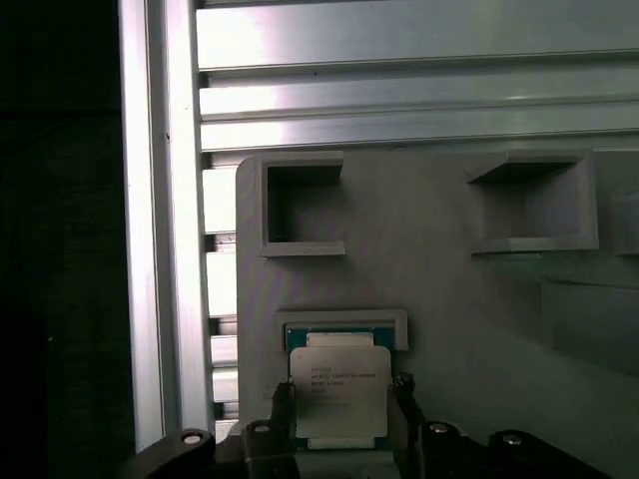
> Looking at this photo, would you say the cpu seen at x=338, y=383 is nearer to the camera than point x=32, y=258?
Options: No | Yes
Yes
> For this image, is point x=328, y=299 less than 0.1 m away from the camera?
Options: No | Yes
No
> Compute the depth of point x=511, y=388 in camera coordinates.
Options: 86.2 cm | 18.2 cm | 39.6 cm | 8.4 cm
18.2 cm
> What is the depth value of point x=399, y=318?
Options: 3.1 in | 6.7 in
6.7 in
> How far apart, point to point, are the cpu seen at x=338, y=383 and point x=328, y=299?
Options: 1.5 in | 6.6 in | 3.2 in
1.5 in
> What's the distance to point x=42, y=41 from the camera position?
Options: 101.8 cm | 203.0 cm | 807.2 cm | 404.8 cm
101.8 cm
